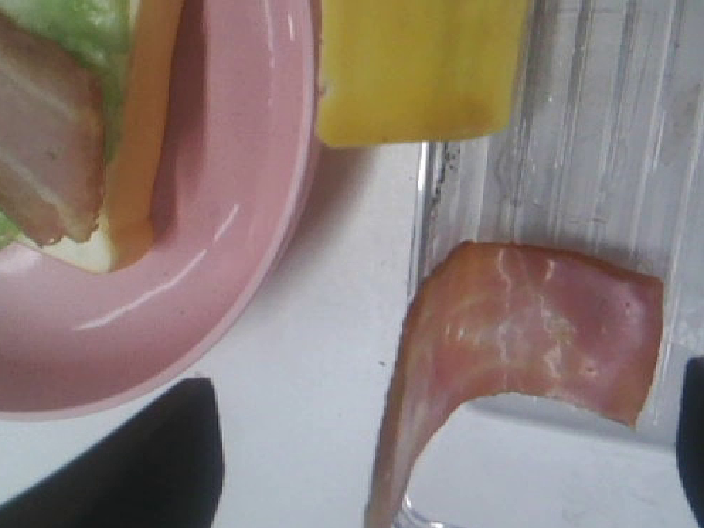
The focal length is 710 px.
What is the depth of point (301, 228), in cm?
20.1
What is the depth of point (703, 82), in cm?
17.1
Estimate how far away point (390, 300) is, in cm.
20.1
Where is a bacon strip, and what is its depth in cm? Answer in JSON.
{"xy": [43, 98], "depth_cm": 17.0}
